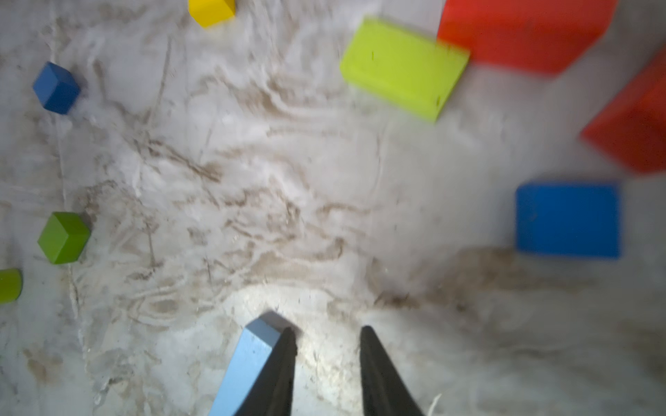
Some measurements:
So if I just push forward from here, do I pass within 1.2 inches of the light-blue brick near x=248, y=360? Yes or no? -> No.
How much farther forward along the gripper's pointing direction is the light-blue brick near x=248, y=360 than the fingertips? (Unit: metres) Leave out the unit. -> 0.022
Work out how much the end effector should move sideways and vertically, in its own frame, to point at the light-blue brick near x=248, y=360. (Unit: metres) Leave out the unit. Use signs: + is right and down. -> [-0.045, 0.047]
